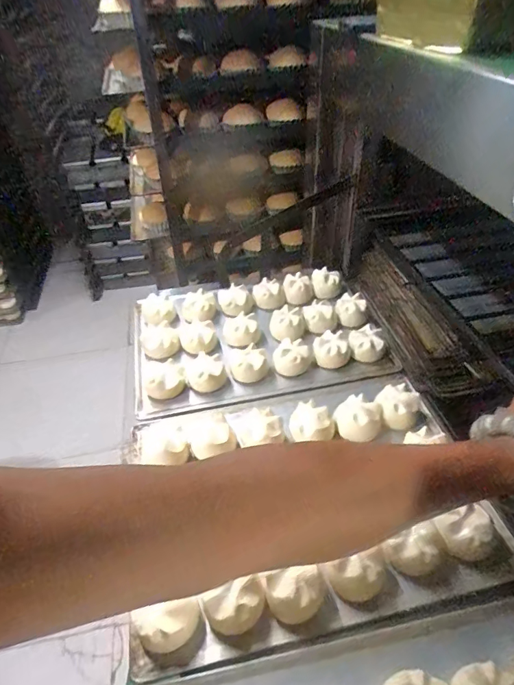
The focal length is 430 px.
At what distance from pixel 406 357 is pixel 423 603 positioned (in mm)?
392

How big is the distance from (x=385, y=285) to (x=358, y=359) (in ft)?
0.61

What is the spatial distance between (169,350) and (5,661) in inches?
37.67

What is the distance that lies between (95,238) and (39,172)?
1.211ft

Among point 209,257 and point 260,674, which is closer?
point 260,674

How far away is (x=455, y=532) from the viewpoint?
0.49 meters

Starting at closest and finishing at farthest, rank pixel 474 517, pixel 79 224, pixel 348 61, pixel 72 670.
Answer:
1. pixel 474 517
2. pixel 348 61
3. pixel 72 670
4. pixel 79 224

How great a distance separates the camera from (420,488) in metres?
0.31

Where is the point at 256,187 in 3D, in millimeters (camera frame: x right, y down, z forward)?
(-1, -385, 1066)

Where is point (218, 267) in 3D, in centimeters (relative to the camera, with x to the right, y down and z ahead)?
(-10.3, -19.9, 113.7)

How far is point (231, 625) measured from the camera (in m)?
0.44

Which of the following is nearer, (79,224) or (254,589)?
(254,589)

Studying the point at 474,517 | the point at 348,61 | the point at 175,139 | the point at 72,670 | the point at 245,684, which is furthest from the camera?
the point at 72,670

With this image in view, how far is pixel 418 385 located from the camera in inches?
28.68

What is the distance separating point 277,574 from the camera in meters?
0.46

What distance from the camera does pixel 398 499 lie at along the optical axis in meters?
0.30

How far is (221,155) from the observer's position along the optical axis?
1.02 metres

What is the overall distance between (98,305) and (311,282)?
5.600 feet

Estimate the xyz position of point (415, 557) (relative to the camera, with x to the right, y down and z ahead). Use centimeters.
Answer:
(17.7, 24.0, 47.9)

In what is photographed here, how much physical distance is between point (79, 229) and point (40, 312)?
0.51 m

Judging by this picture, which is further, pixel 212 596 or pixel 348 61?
pixel 348 61

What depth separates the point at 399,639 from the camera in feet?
1.47

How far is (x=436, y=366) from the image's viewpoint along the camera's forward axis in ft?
2.38
